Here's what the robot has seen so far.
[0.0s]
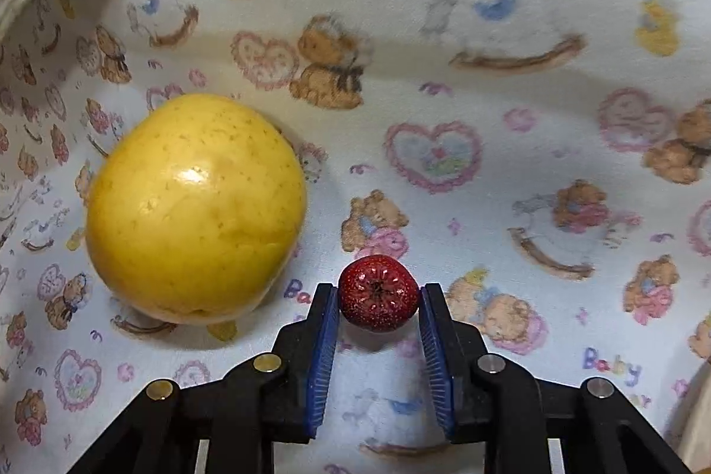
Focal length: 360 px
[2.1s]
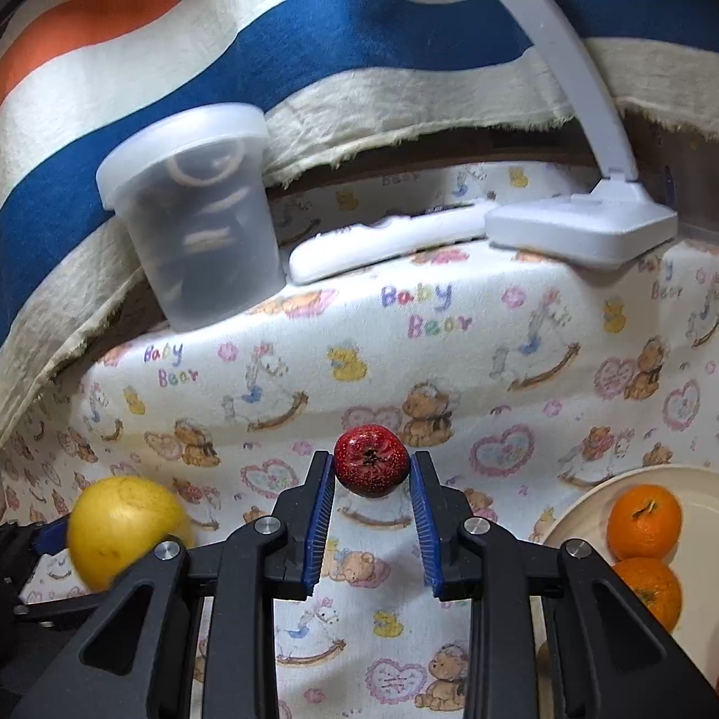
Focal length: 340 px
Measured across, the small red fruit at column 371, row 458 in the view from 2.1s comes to 3 cm.
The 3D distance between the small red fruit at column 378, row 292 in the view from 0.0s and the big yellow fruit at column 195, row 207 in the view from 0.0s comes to 6 cm.
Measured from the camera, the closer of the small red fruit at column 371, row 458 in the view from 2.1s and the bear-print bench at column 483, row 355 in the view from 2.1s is the small red fruit.
